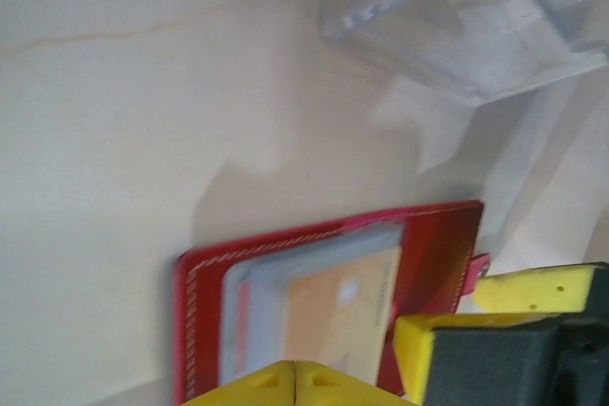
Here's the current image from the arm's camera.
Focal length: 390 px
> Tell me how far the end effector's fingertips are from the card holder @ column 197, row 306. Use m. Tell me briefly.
Estimated at 0.030 meters.
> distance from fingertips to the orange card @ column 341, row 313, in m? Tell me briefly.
Looks like 0.046 meters.
